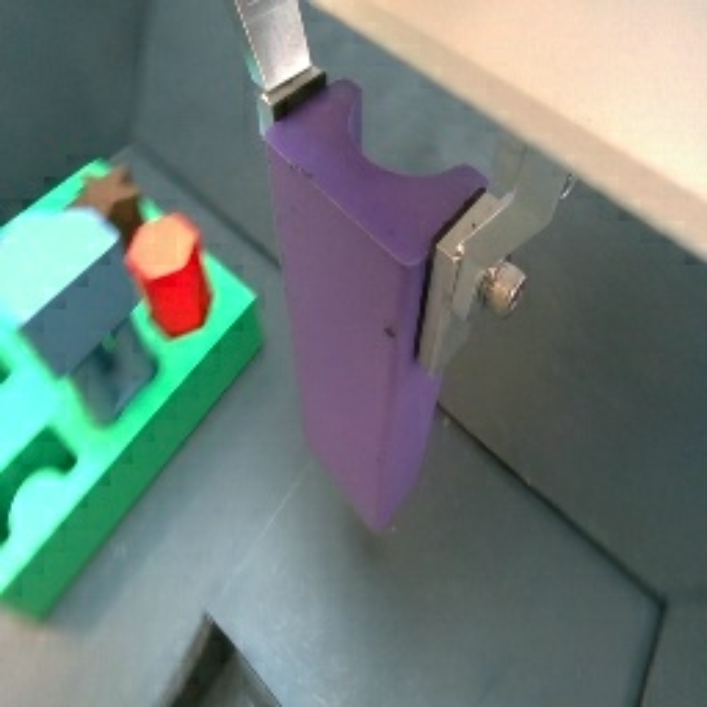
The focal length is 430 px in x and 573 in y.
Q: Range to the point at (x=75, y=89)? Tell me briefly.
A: It's 46.8 cm away.
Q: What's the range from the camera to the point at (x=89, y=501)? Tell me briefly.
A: Close to 29.0 cm.
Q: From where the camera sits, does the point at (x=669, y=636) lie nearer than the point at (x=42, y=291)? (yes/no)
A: No
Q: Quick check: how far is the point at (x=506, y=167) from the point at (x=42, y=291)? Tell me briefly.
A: It's about 23.8 cm.
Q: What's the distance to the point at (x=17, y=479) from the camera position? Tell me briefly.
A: Depth: 30.4 cm.
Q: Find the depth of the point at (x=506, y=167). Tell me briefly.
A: 9.7 cm.
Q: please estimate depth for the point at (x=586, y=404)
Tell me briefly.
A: 31.4 cm from the camera.
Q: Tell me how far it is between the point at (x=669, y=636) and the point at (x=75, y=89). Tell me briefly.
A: About 65.2 cm.
